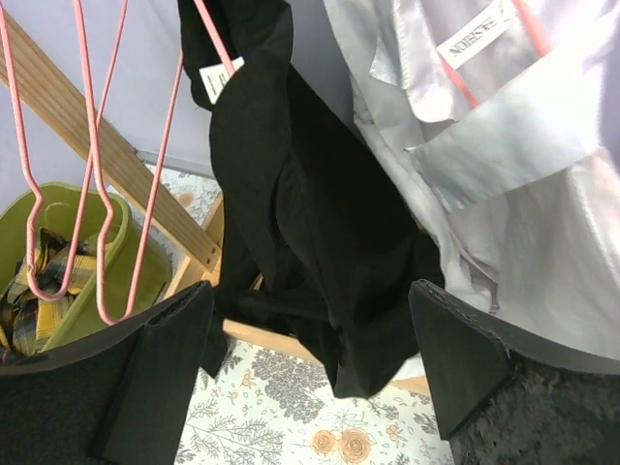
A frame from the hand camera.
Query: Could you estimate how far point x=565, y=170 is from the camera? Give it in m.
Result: ~0.163 meters
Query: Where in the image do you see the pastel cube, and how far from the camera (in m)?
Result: I don't see the pastel cube anywhere in the frame.
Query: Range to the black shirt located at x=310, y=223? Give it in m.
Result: ~0.187 meters
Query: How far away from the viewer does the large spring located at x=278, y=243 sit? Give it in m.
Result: I don't see any large spring in this image.
